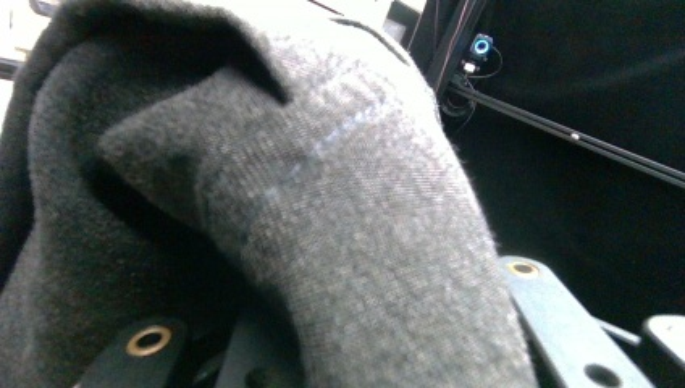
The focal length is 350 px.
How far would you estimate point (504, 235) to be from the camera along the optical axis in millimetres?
1474

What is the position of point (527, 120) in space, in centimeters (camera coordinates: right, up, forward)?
(71.9, 28.8, 136.1)

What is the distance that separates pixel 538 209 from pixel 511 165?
0.676 feet

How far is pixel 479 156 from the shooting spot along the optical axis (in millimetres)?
1557

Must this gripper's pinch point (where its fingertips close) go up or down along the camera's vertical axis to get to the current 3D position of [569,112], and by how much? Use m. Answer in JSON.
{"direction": "up", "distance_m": 0.301}

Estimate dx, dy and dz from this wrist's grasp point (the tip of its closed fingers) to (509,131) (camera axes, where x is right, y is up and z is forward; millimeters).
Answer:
(676, 265, 1322)

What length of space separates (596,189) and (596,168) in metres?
0.073

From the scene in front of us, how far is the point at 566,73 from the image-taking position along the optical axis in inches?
48.99

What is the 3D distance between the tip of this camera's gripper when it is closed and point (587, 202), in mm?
1416

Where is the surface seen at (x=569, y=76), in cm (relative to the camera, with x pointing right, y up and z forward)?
(80.7, 41.9, 123.9)

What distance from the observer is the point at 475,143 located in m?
1.561

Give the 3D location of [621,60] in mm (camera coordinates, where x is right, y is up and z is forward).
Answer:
(897, 431, 1122)

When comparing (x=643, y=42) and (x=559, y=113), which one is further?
(x=559, y=113)

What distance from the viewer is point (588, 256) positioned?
1.243m

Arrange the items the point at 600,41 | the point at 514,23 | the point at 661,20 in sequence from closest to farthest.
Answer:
the point at 661,20
the point at 600,41
the point at 514,23

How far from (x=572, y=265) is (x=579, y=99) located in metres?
0.599

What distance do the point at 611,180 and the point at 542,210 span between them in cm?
25.4

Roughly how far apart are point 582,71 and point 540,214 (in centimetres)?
53.0

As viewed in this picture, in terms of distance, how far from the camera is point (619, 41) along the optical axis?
1.123 meters

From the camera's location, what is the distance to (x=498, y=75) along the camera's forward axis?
143.6 cm

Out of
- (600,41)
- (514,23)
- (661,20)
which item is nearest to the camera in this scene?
(661,20)

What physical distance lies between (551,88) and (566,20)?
0.758ft

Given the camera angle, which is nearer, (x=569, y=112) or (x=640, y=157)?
(x=640, y=157)

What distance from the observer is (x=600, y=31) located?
45.57 inches

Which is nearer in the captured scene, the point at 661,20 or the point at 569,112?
the point at 661,20

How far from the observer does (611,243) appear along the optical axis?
1.191 m
